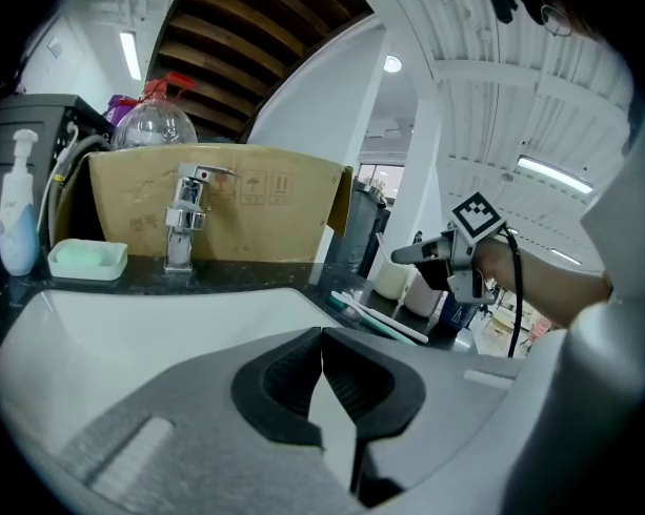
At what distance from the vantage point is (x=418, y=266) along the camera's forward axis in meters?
0.269

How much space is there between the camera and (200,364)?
0.179 ft

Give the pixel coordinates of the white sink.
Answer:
(142, 322)

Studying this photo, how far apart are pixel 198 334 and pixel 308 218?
344mm

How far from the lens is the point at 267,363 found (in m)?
0.063

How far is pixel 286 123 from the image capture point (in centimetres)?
112.5

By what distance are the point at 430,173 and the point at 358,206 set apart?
0.843 metres

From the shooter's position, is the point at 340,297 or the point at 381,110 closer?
the point at 340,297

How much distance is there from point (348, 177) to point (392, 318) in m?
0.374

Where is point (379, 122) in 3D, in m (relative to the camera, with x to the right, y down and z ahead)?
(1.522, -3.570, 3.288)

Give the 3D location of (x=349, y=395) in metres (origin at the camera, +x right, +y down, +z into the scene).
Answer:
(0.016, 0.082, 0.077)

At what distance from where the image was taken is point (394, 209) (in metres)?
1.371

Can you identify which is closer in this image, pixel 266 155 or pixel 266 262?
pixel 266 155

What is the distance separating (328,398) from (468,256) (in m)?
0.240

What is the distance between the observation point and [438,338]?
263mm

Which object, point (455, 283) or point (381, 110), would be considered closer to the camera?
point (455, 283)

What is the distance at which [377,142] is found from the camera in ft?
12.133

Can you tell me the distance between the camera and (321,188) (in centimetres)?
37.7
